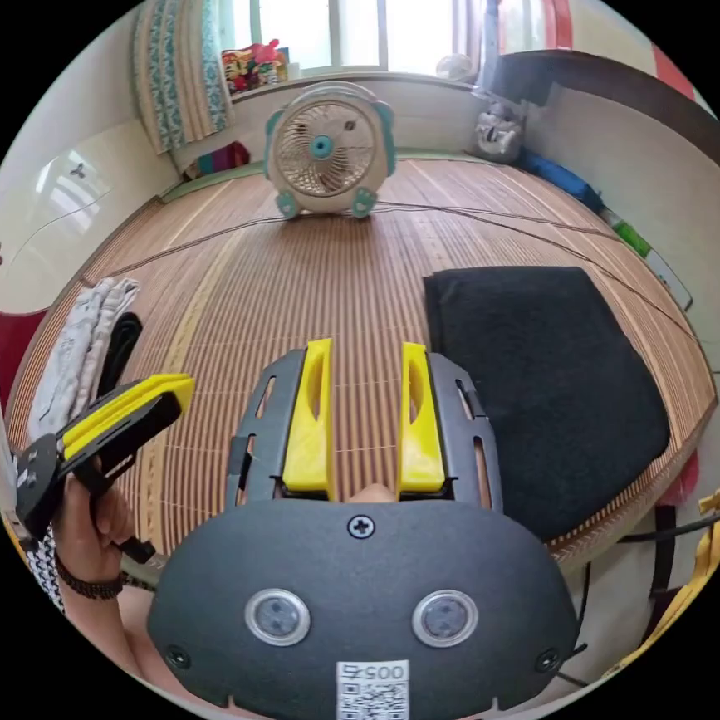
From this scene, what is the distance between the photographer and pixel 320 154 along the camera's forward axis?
14.27 inches

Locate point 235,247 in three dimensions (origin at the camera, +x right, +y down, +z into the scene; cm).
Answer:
(-27.9, -24.7, 44.1)

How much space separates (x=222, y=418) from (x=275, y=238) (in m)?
0.382

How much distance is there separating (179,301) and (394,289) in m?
0.399

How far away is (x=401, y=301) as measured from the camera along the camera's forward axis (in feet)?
1.058

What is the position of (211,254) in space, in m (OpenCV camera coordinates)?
(-0.342, -0.235, 0.438)

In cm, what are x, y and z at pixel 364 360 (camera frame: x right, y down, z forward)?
(0.6, 0.1, 27.3)

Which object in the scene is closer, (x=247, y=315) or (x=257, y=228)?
(x=247, y=315)

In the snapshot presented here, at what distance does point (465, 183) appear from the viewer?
24.70 inches

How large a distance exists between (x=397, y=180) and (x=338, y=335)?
67.3 centimetres

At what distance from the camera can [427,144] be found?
97.7 centimetres

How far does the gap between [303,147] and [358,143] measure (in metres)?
0.116

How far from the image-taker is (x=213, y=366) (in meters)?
0.280

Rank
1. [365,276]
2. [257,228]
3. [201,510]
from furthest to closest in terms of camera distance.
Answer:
[257,228]
[365,276]
[201,510]

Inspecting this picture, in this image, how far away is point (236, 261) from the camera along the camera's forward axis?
40.8 centimetres

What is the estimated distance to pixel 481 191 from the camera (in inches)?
22.81

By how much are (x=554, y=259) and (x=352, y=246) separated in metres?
0.435

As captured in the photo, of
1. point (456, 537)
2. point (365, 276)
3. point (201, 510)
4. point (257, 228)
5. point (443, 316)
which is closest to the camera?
point (456, 537)

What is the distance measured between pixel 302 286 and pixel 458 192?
600 millimetres

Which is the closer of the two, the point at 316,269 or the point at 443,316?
the point at 443,316

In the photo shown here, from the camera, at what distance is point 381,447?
22.1cm

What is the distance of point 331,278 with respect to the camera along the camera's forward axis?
360 mm

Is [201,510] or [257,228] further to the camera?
[257,228]
